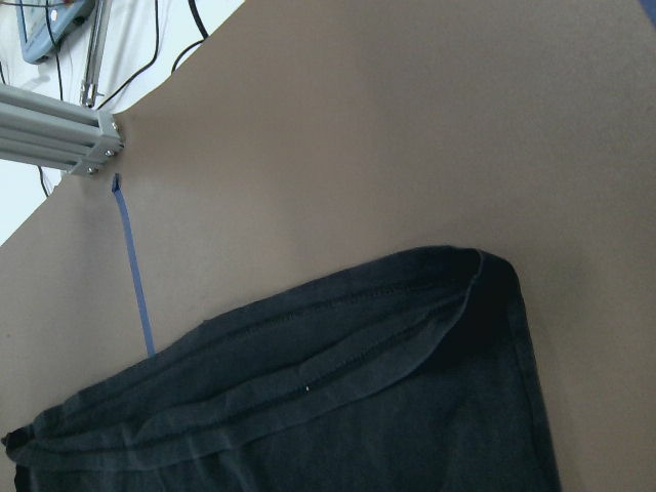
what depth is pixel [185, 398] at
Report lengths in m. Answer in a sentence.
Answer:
The camera sees pixel [185, 398] at a depth of 0.355 m.
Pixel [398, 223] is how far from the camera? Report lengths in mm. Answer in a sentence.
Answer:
The camera sees pixel [398, 223] at a depth of 263 mm.
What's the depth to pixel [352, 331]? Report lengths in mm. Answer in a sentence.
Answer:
Relative to the camera, pixel [352, 331] sits at a depth of 271 mm.
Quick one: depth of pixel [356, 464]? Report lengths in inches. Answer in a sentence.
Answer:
The distance between the lens and pixel [356, 464] is 10.4 in.
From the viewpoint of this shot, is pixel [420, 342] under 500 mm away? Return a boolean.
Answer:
True
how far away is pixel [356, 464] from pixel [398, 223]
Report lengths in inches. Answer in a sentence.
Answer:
The straight-line distance between pixel [398, 223] and pixel [356, 464] is 5.4 in.
